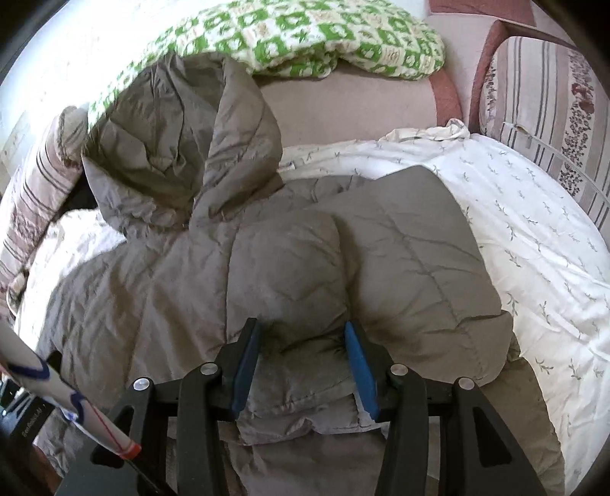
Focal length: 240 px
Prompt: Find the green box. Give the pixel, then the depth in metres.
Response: Not found

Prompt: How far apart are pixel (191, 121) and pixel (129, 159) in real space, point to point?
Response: 0.109 m

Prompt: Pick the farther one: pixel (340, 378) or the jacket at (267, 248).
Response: The jacket at (267, 248)

